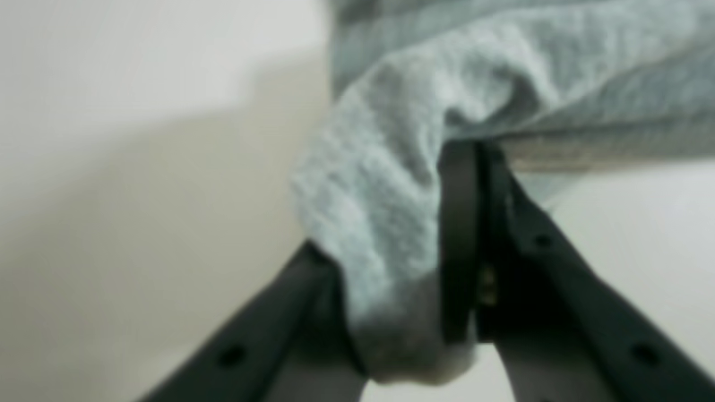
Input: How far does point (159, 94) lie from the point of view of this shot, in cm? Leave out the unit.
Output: 18.0
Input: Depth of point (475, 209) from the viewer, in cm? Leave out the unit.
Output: 9.6
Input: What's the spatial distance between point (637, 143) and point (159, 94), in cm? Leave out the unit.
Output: 16.0
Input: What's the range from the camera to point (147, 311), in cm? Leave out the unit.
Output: 19.0
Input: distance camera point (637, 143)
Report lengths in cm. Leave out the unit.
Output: 14.1
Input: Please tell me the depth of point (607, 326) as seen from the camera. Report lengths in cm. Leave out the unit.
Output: 6.3
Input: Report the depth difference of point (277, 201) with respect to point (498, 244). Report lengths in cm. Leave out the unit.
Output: 8.0
